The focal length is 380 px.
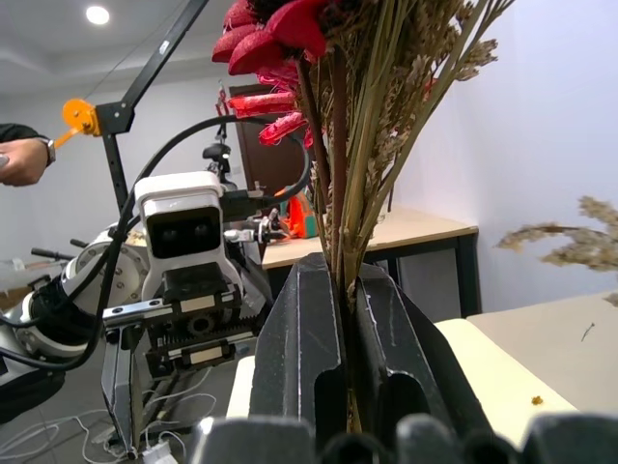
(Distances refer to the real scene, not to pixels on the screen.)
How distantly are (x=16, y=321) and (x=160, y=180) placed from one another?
195 mm

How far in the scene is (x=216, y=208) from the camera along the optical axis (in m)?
0.21

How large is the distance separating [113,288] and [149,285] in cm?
7.9

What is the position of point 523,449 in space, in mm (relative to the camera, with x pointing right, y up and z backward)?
(25, -25, -43)

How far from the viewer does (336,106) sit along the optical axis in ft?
0.27

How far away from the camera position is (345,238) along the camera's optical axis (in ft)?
0.26

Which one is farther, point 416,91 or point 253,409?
point 416,91

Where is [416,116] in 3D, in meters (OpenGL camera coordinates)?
(0.024, 0.024, -0.080)

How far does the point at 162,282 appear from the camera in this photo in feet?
0.72

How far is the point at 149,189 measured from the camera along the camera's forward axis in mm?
207

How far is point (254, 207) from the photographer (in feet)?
0.83

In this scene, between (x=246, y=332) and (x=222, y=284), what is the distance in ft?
0.10

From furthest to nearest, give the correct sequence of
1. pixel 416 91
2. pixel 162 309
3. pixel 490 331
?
pixel 490 331, pixel 162 309, pixel 416 91

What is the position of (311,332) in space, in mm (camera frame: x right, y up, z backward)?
(1, -17, -63)

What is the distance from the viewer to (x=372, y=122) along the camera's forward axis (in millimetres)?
77

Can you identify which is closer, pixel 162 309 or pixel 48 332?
pixel 162 309

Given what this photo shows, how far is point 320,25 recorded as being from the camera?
77mm

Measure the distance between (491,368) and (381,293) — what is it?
526 mm

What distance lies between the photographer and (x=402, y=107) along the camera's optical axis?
0.259 ft

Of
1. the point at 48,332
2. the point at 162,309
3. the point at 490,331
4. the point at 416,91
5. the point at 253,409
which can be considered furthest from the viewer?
the point at 490,331

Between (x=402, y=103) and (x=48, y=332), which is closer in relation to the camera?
(x=402, y=103)

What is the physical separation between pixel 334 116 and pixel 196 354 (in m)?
0.17

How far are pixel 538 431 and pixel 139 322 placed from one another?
0.643 ft
